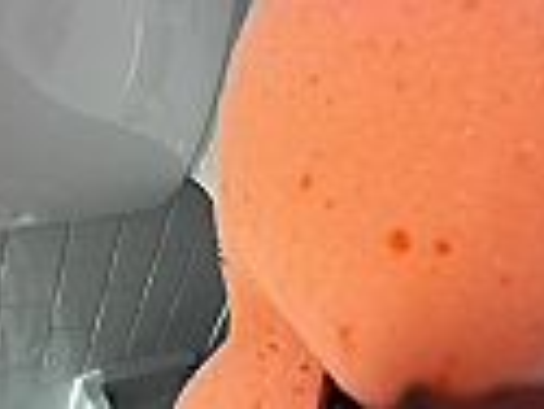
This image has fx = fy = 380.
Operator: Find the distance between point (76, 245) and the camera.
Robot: 62.9 cm.
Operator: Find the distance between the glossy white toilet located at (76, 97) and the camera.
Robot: 34.0 cm.
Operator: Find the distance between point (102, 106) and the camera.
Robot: 35.3 cm.
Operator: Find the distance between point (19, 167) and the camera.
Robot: 35.0 cm.
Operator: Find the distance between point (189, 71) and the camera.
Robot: 37.3 cm.
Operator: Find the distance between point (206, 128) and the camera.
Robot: 41.0 cm.
